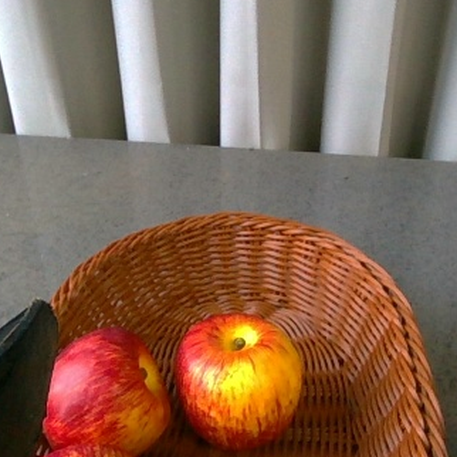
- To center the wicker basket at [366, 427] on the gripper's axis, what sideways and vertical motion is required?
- 70 millimeters right; 204 millimeters down
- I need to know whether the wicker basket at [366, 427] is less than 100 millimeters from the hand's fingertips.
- No
